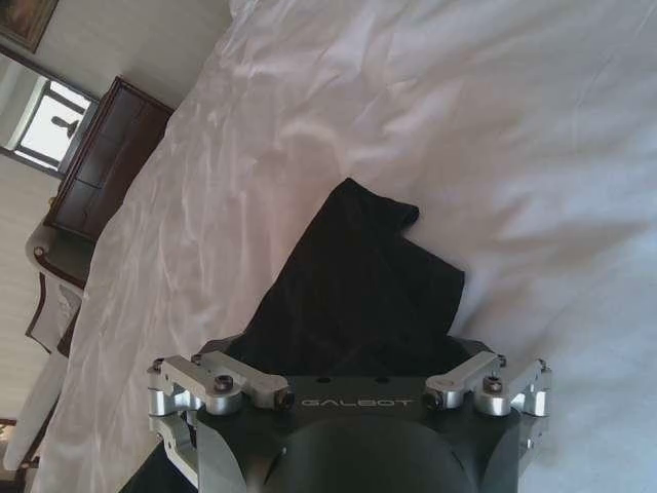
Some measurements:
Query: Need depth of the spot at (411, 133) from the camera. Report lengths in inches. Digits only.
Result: 12.3
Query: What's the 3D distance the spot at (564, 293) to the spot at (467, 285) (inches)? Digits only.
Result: 2.0
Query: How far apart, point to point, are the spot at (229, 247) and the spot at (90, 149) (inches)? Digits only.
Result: 110.9
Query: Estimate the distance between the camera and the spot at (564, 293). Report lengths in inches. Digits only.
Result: 7.0
